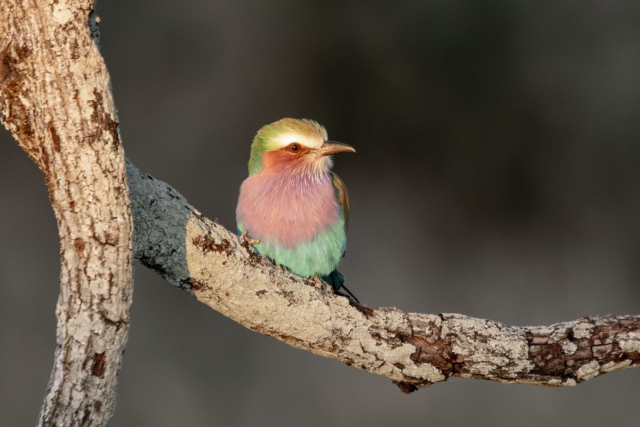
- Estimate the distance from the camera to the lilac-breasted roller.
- about 0.763 m
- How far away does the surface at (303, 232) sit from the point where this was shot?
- about 0.751 m
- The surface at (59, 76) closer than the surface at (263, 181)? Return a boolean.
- true
